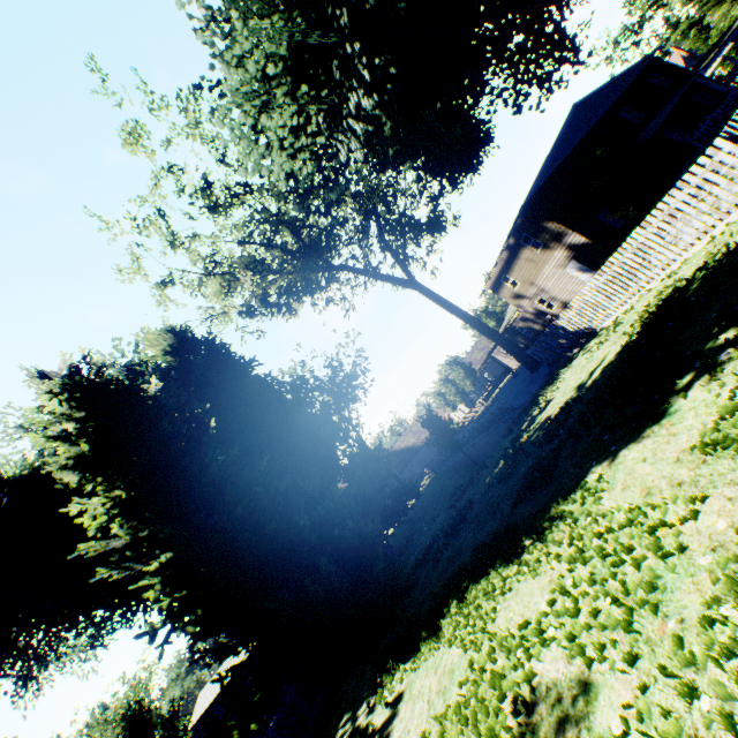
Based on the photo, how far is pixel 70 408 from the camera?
1409 centimetres

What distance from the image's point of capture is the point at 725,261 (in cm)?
632

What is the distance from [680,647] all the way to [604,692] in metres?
0.69

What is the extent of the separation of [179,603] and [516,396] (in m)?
18.4

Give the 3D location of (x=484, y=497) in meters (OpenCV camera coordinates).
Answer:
(3.30, 3.66, 10.49)

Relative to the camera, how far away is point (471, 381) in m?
48.6

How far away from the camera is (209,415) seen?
28922 mm

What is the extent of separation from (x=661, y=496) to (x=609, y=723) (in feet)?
6.80

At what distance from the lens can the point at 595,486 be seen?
4.88 m

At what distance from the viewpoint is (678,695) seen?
2.19 meters

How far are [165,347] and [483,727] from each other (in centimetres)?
3083

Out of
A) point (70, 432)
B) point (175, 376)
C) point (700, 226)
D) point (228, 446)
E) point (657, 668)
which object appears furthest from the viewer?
point (175, 376)

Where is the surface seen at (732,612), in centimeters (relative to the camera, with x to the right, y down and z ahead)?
(221, 148, 224)

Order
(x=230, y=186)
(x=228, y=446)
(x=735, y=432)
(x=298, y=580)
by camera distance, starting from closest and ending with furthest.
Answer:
(x=735, y=432)
(x=298, y=580)
(x=230, y=186)
(x=228, y=446)

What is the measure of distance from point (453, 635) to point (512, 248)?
2886 centimetres

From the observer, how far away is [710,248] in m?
7.64

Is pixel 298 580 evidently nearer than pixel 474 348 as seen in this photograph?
Yes

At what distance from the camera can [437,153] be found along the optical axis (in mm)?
20422

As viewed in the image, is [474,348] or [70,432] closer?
[70,432]

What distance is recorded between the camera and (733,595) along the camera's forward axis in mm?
2250

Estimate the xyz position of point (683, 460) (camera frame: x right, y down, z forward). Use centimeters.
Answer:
(313, 91, 368)

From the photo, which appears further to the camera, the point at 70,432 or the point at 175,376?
the point at 175,376

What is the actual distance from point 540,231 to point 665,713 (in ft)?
94.1
